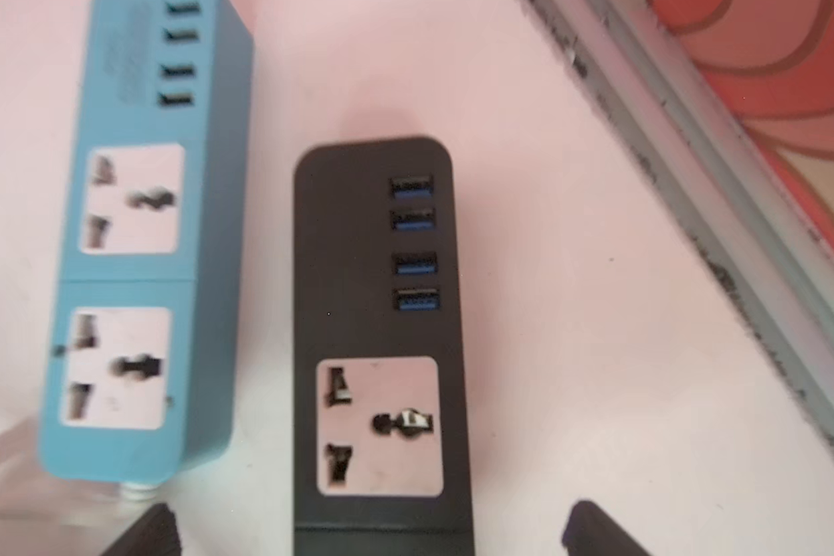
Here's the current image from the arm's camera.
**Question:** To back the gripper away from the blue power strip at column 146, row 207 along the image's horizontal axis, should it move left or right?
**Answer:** right

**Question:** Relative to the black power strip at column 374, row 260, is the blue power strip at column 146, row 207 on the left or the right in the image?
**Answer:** left

